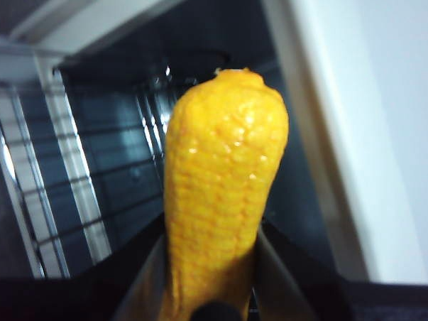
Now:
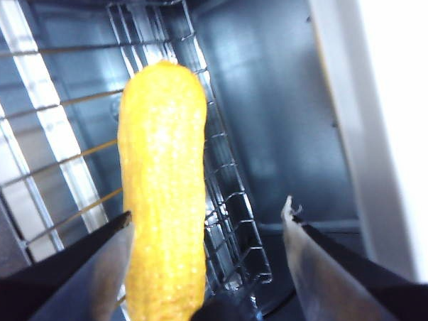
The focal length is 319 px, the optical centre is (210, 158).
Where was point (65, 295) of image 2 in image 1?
on the gripper
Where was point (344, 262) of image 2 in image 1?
on the gripper
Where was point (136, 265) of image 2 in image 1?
on the gripper
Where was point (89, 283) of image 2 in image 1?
on the gripper
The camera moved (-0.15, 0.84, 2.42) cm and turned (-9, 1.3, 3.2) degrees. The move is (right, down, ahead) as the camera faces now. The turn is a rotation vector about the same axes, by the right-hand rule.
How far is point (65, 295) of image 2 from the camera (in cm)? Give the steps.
Match in image 1: it moves with the camera, so can't triangulate
Estimated depth ≈ 5.5 cm
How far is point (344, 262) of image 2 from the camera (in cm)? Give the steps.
Match in image 1: it moves with the camera, so can't triangulate
Estimated depth ≈ 8.0 cm
